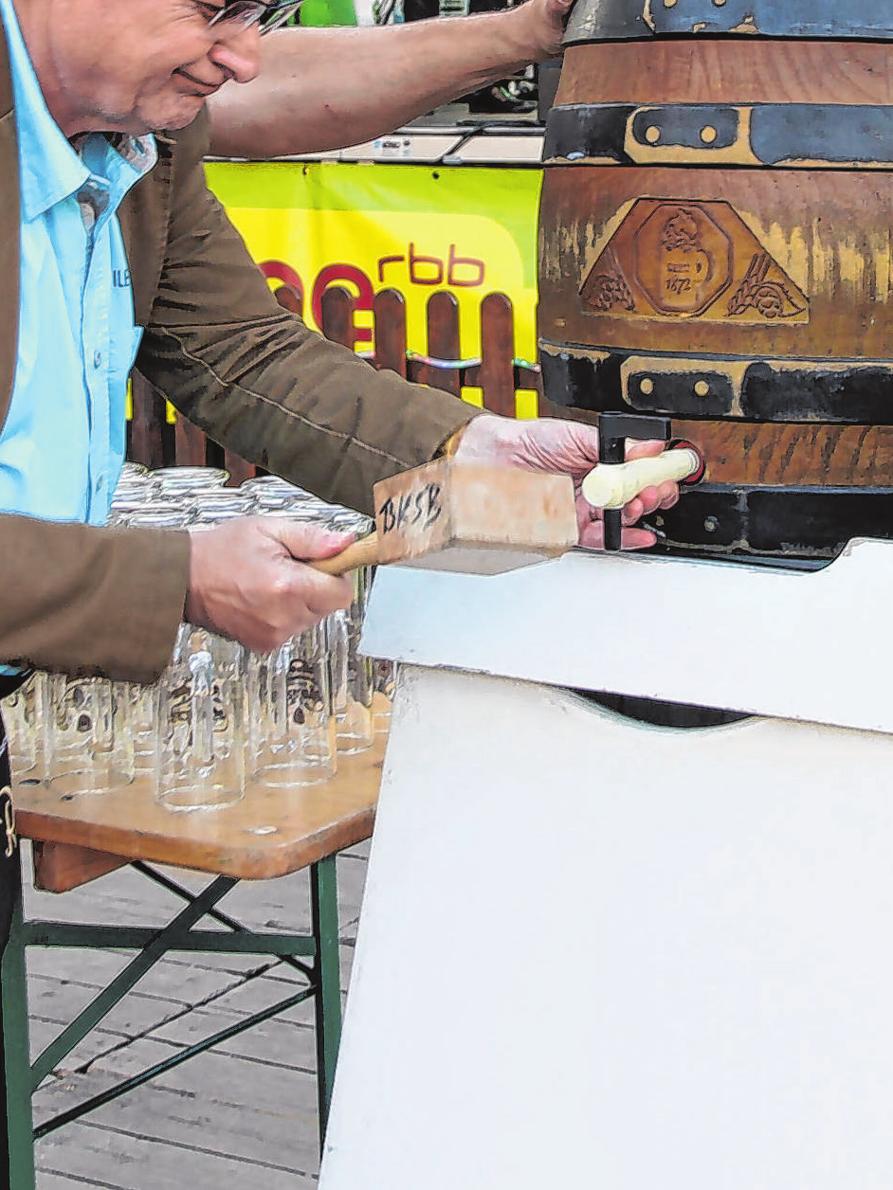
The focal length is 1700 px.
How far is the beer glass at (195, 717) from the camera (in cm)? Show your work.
Edge pixels: (201, 629), (196, 809)
Actual size ≈ 19.9 cm
Apparent size = √((201 − 196)² + (809 − 629)²) = 180 px
Distance = focal length × actual size ÷ apparent size = 1700 × 19.9 ÷ 180 = 187.9 cm
